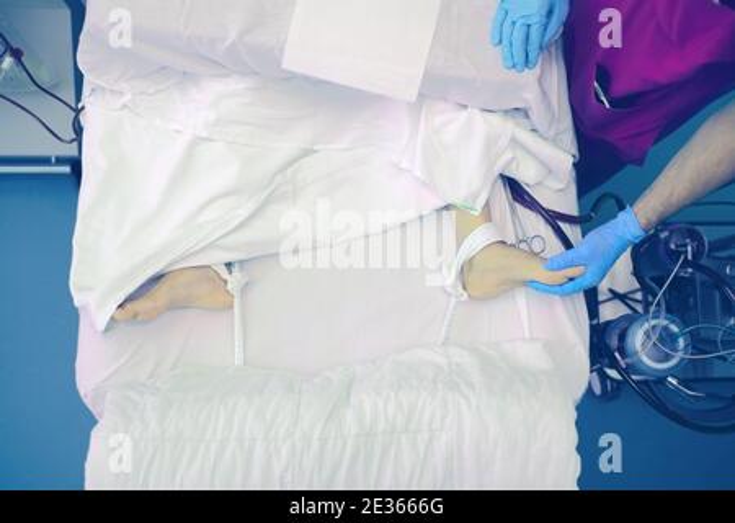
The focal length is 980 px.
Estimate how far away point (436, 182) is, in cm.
186.7
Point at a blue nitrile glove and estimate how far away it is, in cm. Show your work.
Location: (595, 254)
Opposite edges: (541, 291), (637, 221)
Apparent size = sqrt((637 - 541)^2 + (291 - 221)^2) = 119 px
Physical size ≈ 21.9 cm
Depth = focal length * physical size / apparent size = 980 * 21.9 / 119 = 180.4 cm
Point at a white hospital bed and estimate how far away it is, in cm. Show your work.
Location: (342, 389)
Opposite edges: (87, 399), (582, 375)
Apparent size = sqrt((582 - 87)^2 + (399 - 375)^2) = 496 px
Physical size ≈ 89.6 cm
Depth = focal length * physical size / apparent size = 980 * 89.6 / 496 = 177.0 cm
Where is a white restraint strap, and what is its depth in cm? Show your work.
Location: (236, 291)
Opposite edges: (231, 263), (242, 365)
Apparent size = sqrt((242 - 231)^2 + (365 - 263)^2) = 103 px
Physical size ≈ 19.3 cm
Depth = focal length * physical size / apparent size = 980 * 19.3 / 103 = 183.6 cm
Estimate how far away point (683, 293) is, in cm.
199.4
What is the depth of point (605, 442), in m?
2.33
